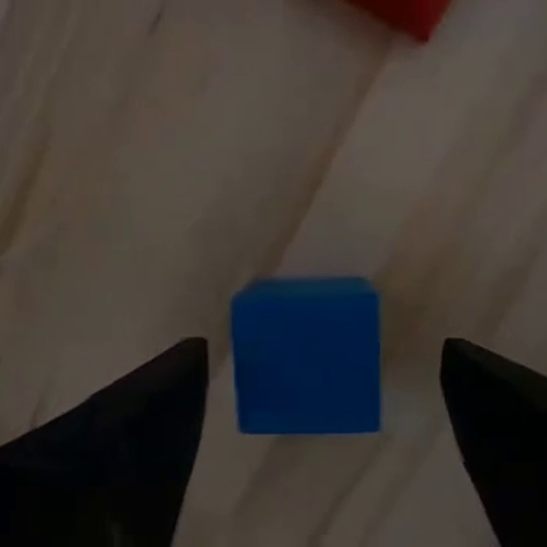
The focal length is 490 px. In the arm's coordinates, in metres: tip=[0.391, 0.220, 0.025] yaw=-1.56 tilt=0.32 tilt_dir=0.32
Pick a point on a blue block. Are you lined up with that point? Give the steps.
Blue block: pixel (304, 319)
Spot straight below the gripper: (331, 363)
Offset right in the image ≈ -0.005 m
Offset up in the image ≈ 0.012 m
Image right, in the arm's axes = (cos(yaw), sin(yaw)) = (cos(-1.56), sin(-1.56)) = (0.011, -1.000)
Image up, in the arm's axes = (-sin(yaw), cos(yaw)) = (1.000, 0.011)
Move = offset right * image right + offset up * image up = -0.005 * (0.011, -1.000) + 0.012 * (1.000, 0.011) = (0.012, 0.005) m
Goal = tip + move = (0.391, 0.220) + (0.012, 0.005) = (0.403, 0.225) m
Distance to move = sqrt(0.012^2 + 0.005^2) = 0.013 m
Lined up (within 0.02 m)? 0.013 < 0.02, so yes
